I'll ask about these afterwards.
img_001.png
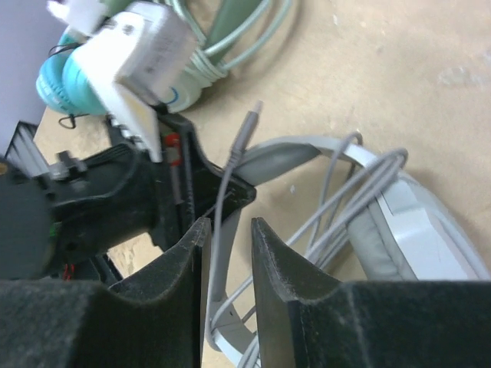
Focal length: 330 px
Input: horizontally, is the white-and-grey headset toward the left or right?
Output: right
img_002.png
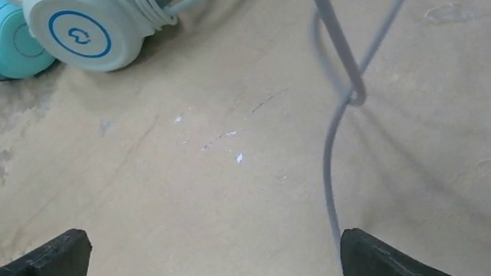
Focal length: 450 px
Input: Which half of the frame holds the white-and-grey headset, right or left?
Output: left
